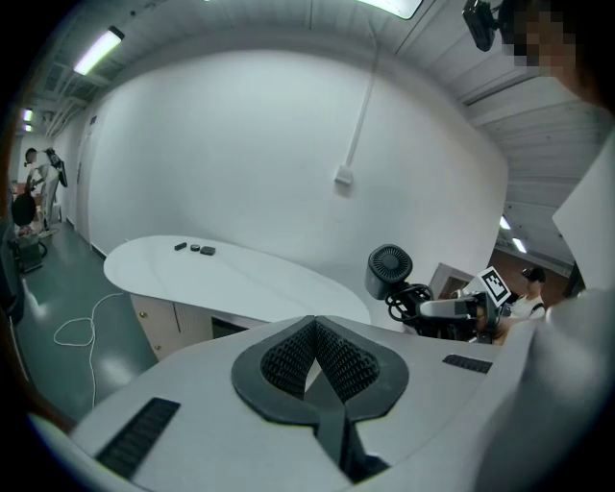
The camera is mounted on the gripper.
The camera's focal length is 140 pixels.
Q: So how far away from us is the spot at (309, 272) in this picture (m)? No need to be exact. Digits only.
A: 0.83
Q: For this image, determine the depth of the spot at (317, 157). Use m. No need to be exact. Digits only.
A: 0.77
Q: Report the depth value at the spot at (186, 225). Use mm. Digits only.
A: 837
